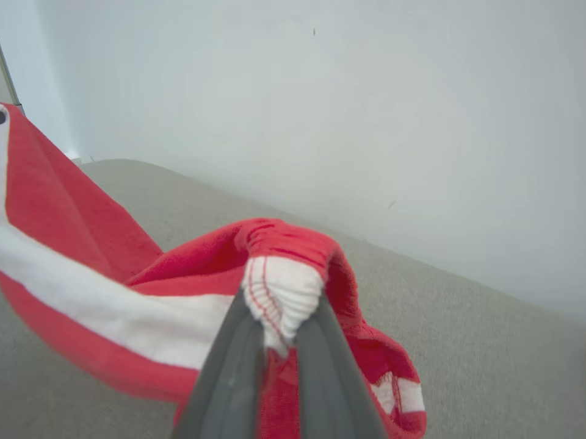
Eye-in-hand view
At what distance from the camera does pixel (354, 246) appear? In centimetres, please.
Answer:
41.1 centimetres
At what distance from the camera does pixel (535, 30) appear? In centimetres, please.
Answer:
36.3 centimetres
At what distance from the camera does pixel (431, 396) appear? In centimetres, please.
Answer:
21.1 centimetres
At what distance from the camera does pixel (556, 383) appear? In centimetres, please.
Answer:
22.9 centimetres
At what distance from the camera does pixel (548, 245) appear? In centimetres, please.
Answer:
42.3 centimetres
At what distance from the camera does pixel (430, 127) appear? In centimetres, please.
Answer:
45.8 centimetres
